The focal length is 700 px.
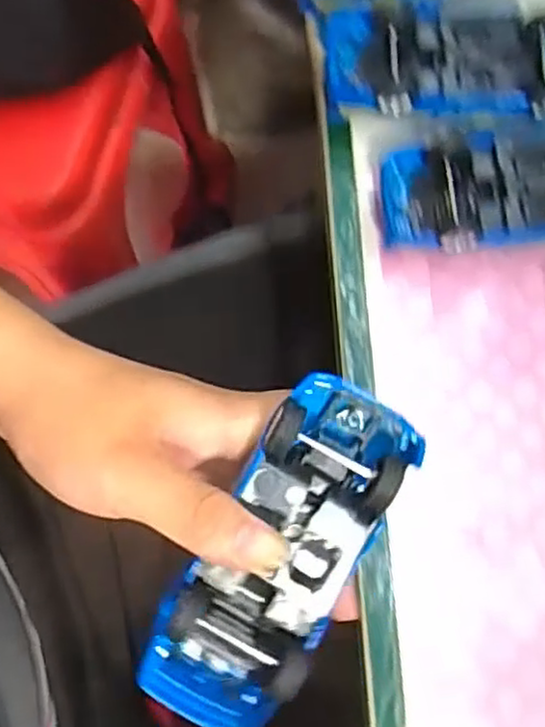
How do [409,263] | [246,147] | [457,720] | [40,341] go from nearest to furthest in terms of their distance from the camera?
1. [40,341]
2. [457,720]
3. [409,263]
4. [246,147]

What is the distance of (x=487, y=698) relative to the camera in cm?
32.2

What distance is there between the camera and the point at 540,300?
0.361 meters

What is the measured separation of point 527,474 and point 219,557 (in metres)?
0.176

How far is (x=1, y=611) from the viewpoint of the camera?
367 millimetres

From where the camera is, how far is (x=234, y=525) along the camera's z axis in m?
0.238

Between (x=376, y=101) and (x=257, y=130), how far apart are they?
2.859 ft

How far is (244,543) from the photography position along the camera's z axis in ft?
0.776

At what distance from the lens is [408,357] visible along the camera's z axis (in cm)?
34.5

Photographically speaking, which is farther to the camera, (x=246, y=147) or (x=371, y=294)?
(x=246, y=147)

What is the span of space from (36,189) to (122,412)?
389 millimetres

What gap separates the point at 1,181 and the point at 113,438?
0.408 meters

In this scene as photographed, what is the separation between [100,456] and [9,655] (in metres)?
0.182

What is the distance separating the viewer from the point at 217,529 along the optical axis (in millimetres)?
236

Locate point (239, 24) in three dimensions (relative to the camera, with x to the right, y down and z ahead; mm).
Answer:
(-52, -531, 1077)

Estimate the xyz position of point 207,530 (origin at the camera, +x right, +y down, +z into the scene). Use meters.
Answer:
(-0.022, 0.055, 0.236)

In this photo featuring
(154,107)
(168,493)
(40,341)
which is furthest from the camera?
(154,107)

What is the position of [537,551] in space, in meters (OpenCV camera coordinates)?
(0.124, 0.087, 0.332)

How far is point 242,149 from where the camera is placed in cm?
119.6

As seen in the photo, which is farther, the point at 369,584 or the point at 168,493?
the point at 369,584

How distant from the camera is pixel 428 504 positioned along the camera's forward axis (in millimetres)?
336

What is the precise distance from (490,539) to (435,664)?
0.062 m

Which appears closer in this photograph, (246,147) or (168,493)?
(168,493)
